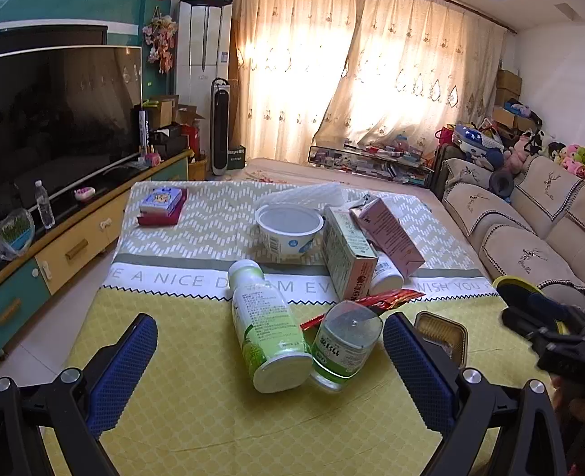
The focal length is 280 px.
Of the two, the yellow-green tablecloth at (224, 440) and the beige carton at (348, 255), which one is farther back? The farther one is the beige carton.
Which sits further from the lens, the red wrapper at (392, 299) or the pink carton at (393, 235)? The pink carton is deeper.
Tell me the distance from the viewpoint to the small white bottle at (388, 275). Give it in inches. It's about 12.3 inches away.
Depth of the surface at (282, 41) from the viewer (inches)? Looks like 91.2 inches.
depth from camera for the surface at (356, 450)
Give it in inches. I'd say 6.8 inches.
